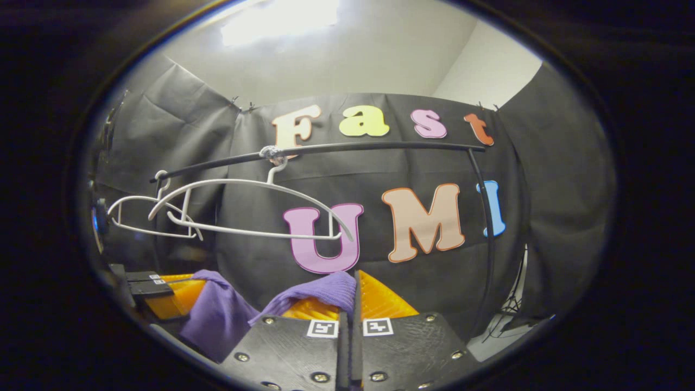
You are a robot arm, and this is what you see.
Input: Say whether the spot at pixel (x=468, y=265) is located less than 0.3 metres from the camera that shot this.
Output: no
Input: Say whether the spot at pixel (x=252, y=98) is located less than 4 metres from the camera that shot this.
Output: yes
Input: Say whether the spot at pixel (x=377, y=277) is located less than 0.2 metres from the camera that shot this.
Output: no
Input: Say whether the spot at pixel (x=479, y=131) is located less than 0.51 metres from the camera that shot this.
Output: no
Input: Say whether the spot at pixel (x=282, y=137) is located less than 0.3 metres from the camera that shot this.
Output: no
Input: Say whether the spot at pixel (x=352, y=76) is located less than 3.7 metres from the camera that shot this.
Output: yes
